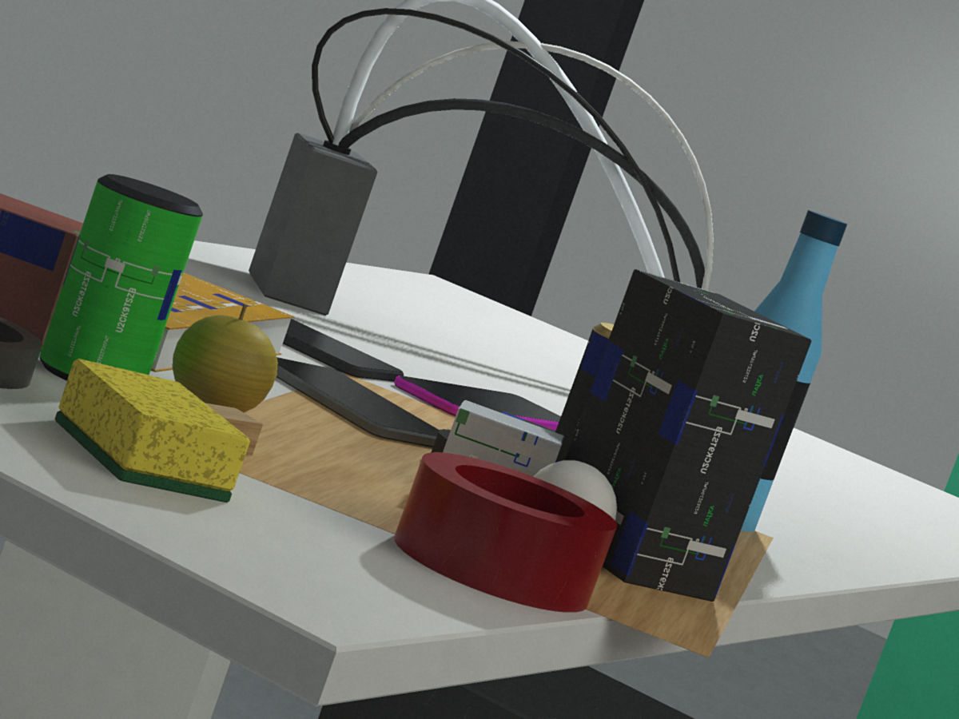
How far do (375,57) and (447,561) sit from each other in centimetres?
89.0

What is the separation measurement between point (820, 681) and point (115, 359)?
4.111m

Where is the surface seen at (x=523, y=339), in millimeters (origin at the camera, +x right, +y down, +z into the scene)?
(42, -20, 2403)

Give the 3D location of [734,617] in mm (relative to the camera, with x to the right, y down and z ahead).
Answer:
(157, 159, 1531)

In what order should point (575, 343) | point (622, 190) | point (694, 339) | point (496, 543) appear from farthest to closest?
point (575, 343) → point (622, 190) → point (694, 339) → point (496, 543)

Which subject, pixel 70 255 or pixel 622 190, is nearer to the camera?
pixel 70 255

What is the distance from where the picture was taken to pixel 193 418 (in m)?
1.316

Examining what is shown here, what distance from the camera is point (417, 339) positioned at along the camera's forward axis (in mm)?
2157

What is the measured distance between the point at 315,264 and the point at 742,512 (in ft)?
2.255

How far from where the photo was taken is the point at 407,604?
1.242m

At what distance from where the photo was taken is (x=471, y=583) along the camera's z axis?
1.322 metres

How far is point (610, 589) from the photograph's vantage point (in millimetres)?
1437

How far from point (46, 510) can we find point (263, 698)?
2755 mm

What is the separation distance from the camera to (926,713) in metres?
3.660

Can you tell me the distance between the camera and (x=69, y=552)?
3.920 feet

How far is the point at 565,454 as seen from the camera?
5.294 feet

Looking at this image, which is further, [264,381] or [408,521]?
[264,381]
